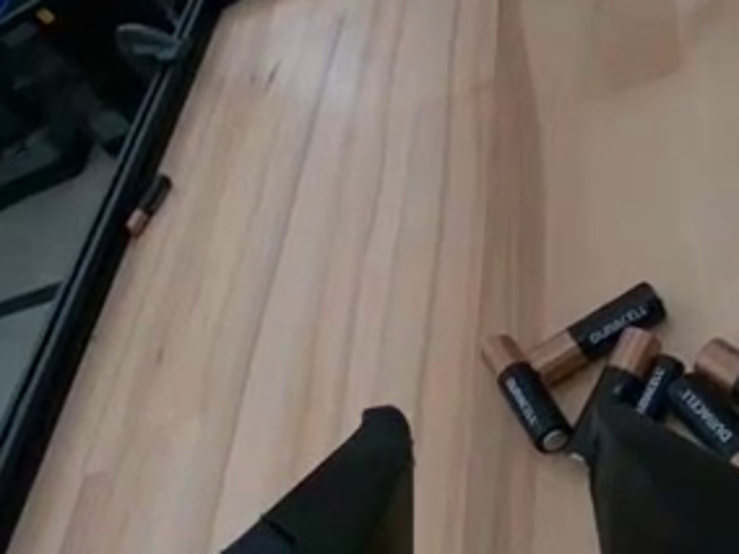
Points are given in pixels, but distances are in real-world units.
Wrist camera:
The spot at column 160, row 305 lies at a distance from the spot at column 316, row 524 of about 41.1 centimetres.
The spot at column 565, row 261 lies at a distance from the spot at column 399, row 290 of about 7.7 centimetres.
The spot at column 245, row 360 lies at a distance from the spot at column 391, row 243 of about 8.8 centimetres.
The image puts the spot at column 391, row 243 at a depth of 39.4 centimetres.
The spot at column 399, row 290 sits 37.1 centimetres from the camera.
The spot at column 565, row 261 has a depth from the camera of 32.9 centimetres.
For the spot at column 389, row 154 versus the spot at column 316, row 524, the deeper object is the spot at column 389, row 154.
